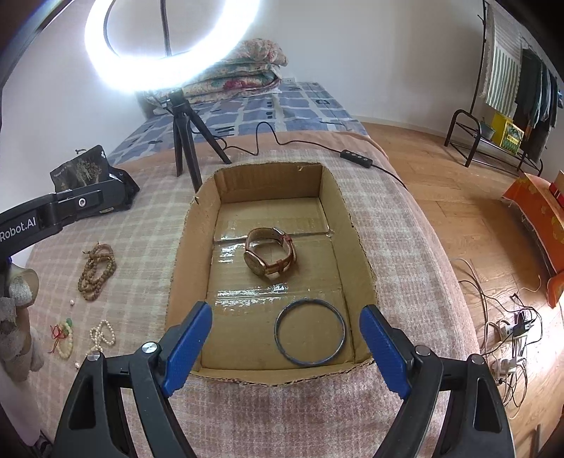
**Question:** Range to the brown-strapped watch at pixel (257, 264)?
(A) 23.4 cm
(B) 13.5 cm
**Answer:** (A)

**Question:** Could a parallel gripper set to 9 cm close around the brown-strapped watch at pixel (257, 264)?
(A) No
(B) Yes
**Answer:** (B)

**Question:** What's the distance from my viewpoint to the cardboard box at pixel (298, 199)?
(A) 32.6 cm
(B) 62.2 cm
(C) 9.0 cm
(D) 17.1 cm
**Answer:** (A)

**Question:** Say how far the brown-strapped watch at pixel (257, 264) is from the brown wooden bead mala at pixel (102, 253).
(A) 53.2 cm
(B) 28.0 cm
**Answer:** (B)

